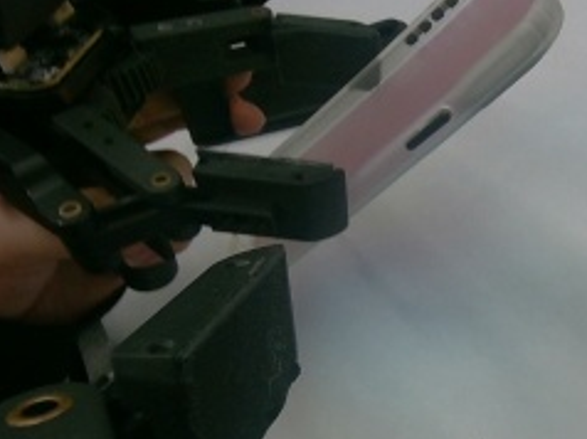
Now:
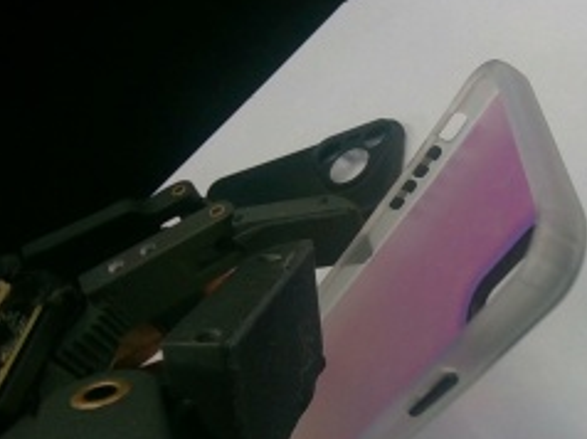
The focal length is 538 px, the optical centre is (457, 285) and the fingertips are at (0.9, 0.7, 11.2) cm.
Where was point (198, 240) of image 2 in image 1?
[238, 29]
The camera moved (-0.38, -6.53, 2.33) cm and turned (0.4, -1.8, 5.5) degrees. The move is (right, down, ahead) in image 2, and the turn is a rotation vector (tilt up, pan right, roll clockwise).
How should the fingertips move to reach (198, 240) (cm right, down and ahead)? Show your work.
In image 1: (238, 29)
Lens distortion: small
Corrected for the turn = (238, 29) rotated by (-0.4, 1.8, -5.5) degrees = (235, 58)
Disparity in y = 58 - 240 = -182 px
Pixels from centre = 58 - 285 = -227 px
Depth = (focal length · move down - pixels from centre · move ahead) / disparity = (538 · (-6.53) - (-227) · 2.33) / (-182) = (-3513.14 - (-528.91)) / (-182) = -2984.23 / (-182) = 16.4 cm
Right of the camera = (x - centre x) · depth / focal length = (198 - 457) · 16.4 / 538 = -7.9 cm
Down from the camera = (y - centre y) · depth / focal length = (240 - 285) · 16.4 / 538 = -1.4 cm
From the fingertips = (right, down, depth) - fingertips = (-7.9, -1.4, 16.4) - (0.9, 0.7, 11.2) = (-8.8, -2.1, 5.2) cm
Would closing now pinch that exact spot? no
